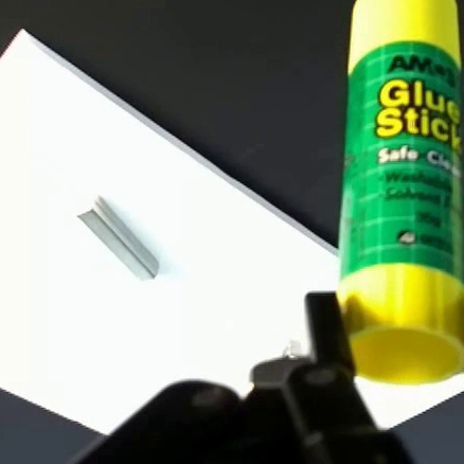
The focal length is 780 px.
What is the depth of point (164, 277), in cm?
38.2
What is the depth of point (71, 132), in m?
0.32
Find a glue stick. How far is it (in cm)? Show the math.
Position in the image: (400, 231)
Edge pixels: (344, 180), (460, 176)
Apparent size = sqrt((460 - 344)**2 + (180 - 176)**2) = 116 px
Physical size ~ 2.6 cm
Distance from the camera = focal length * physical size / apparent size = 780 * 2.6 / 116 = 17.5 cm
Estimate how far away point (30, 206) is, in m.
0.35
